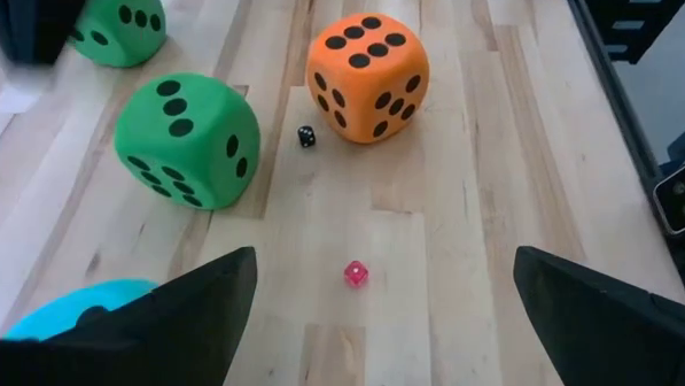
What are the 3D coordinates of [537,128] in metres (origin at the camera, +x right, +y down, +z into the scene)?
(0.185, -0.062, 0.346)

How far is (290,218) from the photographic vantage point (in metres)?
0.31

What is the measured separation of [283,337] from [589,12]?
51.0 cm

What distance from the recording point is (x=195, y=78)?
28.4 cm

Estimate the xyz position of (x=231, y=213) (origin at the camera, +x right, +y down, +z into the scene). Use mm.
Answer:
(-93, 17, 314)

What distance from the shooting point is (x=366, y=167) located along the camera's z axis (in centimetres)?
33.1

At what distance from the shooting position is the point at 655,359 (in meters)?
0.06

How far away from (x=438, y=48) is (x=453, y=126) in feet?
0.38

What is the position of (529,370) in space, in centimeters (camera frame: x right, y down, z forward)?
(12.4, 11.7, 23.9)

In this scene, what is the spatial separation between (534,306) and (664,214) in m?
0.27

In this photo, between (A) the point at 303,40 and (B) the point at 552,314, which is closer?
(B) the point at 552,314

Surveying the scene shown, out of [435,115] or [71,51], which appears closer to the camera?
[435,115]

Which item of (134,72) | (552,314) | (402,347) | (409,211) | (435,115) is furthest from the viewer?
(134,72)

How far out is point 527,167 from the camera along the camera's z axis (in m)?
0.32

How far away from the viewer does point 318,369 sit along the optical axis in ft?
0.81

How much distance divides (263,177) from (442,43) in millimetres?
255

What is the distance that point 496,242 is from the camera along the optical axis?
0.29 metres

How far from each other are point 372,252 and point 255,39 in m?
0.29

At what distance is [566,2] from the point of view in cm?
44.9

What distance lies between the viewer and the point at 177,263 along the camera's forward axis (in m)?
0.29

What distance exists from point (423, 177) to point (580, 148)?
0.15 metres

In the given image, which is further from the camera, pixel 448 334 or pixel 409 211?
pixel 409 211

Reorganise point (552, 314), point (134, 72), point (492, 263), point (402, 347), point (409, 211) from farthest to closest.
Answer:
point (134, 72), point (409, 211), point (492, 263), point (402, 347), point (552, 314)
